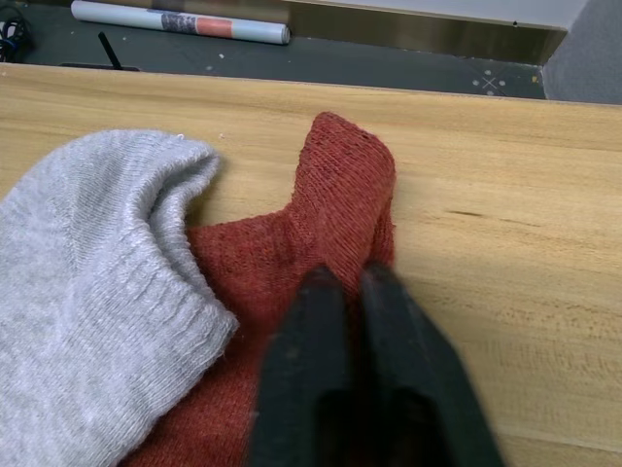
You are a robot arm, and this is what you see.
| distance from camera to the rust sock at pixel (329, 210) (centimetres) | 10 |
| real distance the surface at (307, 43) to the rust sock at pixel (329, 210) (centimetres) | 92 |
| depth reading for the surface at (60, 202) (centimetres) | 11 |
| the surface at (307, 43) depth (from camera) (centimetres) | 91 |
